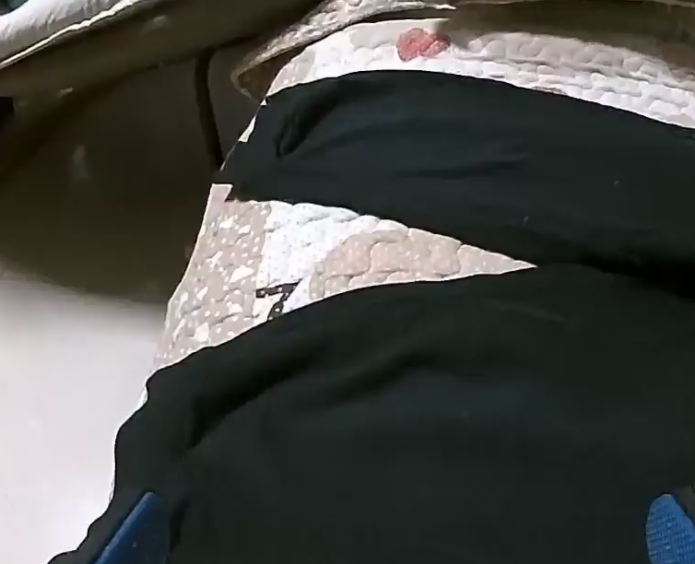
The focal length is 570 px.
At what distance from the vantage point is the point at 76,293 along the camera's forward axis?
777 millimetres

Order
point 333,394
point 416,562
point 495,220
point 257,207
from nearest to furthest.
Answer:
point 416,562 < point 333,394 < point 495,220 < point 257,207

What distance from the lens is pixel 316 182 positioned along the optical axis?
0.351m

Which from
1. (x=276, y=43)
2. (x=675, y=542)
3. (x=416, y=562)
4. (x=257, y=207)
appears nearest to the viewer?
(x=675, y=542)

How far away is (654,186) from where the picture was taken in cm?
32.5

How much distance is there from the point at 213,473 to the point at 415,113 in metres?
0.278

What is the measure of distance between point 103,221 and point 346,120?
637mm

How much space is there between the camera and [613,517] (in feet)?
0.649

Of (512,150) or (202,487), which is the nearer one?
(202,487)

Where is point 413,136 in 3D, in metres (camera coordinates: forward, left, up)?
(0.372, -0.043, 0.098)

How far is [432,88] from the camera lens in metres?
0.409

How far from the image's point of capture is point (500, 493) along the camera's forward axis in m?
0.209

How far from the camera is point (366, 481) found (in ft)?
0.711

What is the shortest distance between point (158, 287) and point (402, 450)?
24.77 inches

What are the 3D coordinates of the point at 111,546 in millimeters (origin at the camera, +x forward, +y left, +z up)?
(85, 42, -45)

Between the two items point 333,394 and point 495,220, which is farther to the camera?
point 495,220

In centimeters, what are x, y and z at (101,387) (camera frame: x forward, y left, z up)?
(67.0, 31.7, -12.9)

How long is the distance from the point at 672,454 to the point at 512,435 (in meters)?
0.077

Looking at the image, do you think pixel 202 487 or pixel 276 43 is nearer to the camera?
pixel 202 487

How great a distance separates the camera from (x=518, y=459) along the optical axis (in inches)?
8.56

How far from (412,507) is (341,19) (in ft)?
1.473

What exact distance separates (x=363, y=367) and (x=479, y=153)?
18.2cm

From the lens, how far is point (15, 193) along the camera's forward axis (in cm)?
95.0
